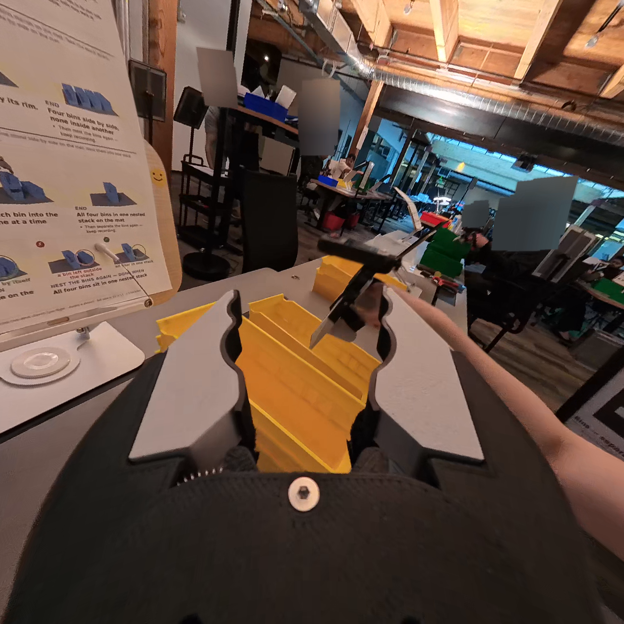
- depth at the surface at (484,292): 1.99 m.
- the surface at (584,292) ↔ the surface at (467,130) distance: 3.59 m.
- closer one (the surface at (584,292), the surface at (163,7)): The surface at (163,7).
